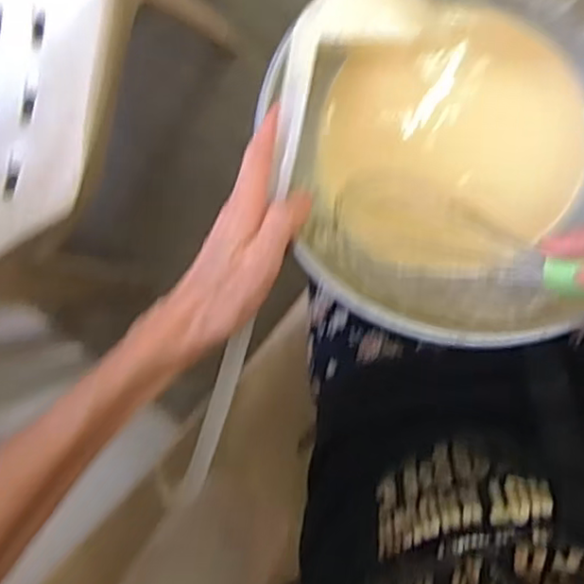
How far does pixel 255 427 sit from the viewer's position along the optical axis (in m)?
0.612

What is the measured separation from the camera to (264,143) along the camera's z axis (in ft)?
1.197

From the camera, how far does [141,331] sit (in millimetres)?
359

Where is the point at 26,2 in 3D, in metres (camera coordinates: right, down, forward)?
(-0.263, -0.287, 0.582)

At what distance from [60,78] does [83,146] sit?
0.237 feet

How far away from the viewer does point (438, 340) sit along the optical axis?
358 mm

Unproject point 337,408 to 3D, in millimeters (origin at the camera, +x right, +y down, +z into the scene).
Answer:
(34, 82, 489)

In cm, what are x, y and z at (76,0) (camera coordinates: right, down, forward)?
(-20.1, -27.1, 54.6)

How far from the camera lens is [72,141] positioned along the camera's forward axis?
57.5 centimetres

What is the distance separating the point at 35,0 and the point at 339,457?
1.646ft

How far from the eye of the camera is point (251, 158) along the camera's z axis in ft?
1.193

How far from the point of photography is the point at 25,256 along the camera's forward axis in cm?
58.3

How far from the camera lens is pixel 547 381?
1.359 ft

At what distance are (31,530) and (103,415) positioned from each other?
67 millimetres

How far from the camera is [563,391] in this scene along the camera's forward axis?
1.340 ft
